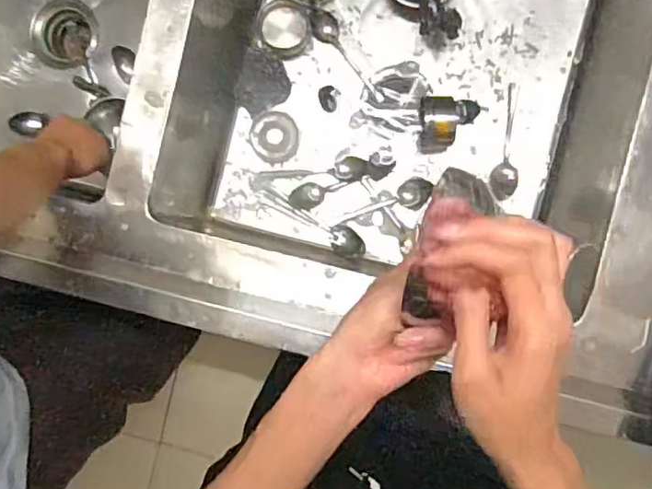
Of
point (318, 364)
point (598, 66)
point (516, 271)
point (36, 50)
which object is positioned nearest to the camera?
point (516, 271)

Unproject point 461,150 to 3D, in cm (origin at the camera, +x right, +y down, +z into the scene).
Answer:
(21.0, -14.6, 92.7)

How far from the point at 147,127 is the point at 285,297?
0.828 ft

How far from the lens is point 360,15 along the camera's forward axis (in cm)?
94.0

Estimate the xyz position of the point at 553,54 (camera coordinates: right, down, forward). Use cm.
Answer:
(34.5, -28.9, 91.2)

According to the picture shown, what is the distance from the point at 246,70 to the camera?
931mm

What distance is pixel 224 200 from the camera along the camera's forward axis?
3.137 feet

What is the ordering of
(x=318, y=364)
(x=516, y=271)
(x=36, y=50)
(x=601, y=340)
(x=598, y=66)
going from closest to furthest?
(x=516, y=271)
(x=318, y=364)
(x=601, y=340)
(x=598, y=66)
(x=36, y=50)

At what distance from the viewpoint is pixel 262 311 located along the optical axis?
0.68 m

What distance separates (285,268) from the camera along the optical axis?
682 millimetres

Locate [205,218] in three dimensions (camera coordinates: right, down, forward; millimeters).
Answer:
(-192, -41, 948)

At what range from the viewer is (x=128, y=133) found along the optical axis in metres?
0.69

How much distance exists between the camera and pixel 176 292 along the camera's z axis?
693mm

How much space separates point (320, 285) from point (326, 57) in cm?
43.6

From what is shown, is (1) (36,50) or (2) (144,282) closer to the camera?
(2) (144,282)

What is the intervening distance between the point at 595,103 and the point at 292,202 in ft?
1.47

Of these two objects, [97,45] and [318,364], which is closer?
[318,364]

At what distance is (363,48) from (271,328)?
1.618ft

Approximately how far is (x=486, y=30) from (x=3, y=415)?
828mm

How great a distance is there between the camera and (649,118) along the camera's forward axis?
64.3 centimetres

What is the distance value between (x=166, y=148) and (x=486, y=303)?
49.6 centimetres

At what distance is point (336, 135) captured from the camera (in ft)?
3.09

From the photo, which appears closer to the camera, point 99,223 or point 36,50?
point 99,223
